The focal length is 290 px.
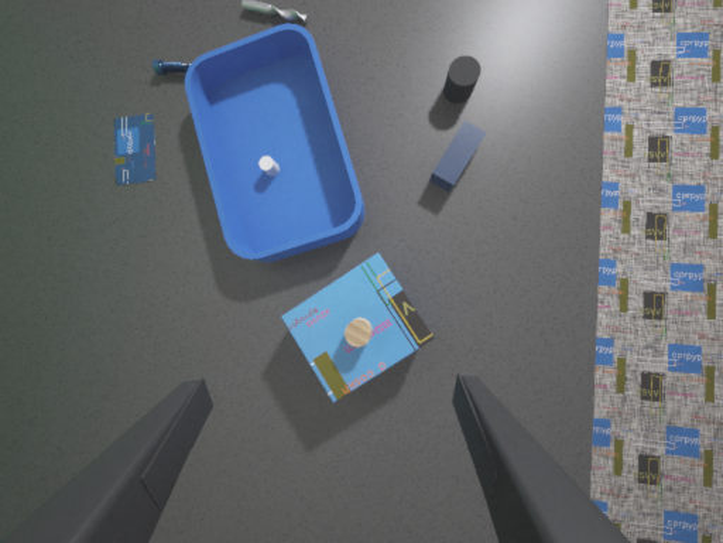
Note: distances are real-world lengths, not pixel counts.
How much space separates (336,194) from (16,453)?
0.507 meters

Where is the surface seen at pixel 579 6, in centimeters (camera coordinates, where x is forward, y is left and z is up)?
(31.9, -24.1, 29.3)

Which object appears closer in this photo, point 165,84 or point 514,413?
point 514,413

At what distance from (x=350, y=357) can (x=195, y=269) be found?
0.220 meters

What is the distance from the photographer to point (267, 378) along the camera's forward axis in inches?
13.04

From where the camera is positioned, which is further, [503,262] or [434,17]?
[434,17]

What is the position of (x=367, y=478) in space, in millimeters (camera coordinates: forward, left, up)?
(315, -7, -226)

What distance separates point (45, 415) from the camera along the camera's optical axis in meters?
0.355

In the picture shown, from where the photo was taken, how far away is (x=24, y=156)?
1.235 feet

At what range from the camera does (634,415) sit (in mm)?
852

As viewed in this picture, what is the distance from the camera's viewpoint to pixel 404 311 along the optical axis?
10.48 inches

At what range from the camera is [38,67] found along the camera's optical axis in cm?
38.1

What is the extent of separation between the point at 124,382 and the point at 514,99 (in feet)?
1.836

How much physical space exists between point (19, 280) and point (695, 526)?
162.9 cm

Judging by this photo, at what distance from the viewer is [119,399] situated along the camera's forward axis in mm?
347

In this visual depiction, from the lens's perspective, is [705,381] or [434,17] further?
[705,381]

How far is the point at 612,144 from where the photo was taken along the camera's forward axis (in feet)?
2.938
